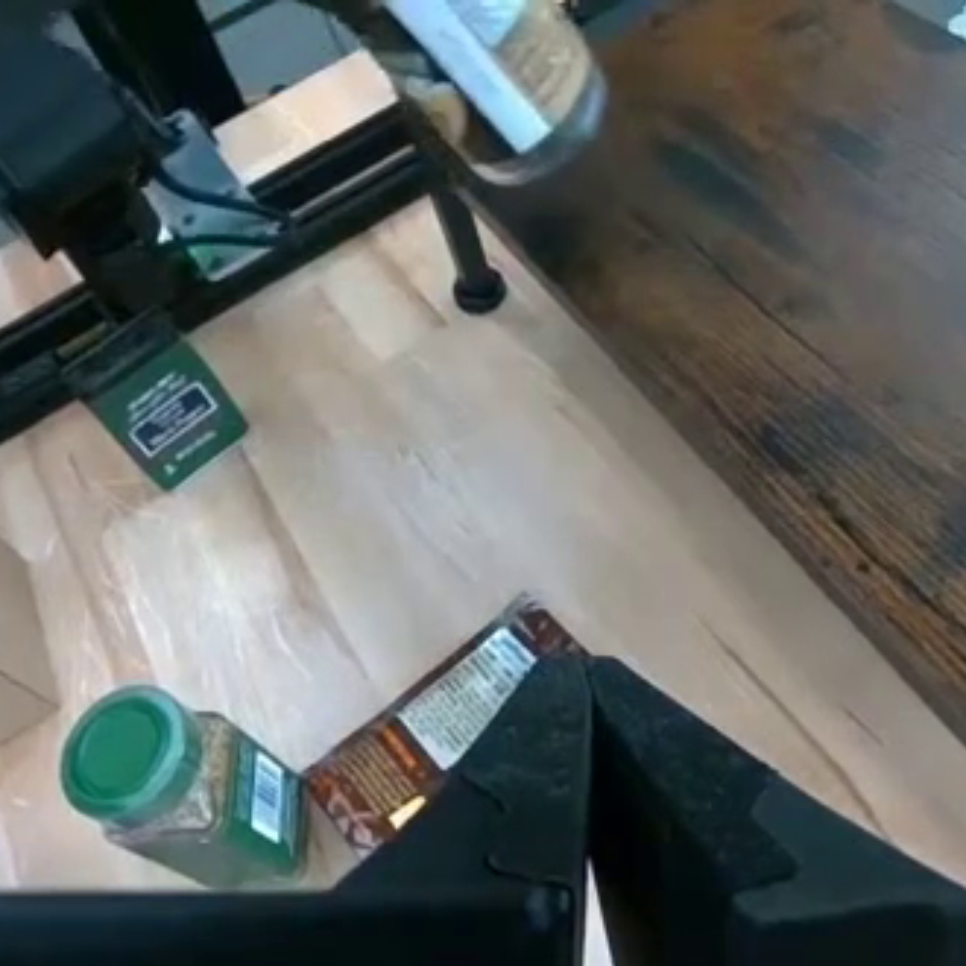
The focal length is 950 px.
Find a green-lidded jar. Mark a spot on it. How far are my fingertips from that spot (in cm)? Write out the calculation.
Where the fingertips would meet: at (587, 691), depth ≈ 10.9 cm
Green-lidded jar: at (180, 785), depth ≈ 30.1 cm
Ahead = object depth - fingertip depth = 30.1 - 10.9 = 19.2 cm
Right of the fingertips ≈ -11.1 cm
Down from the fingertips ≈ 6.3 cm
Distance = √(ahead² + right² + down²) = √(19.2² + (-11.1)² + 6.3²) = 23.1 cm
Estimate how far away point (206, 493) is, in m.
0.506
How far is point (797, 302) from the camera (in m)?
0.334
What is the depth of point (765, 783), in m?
0.073
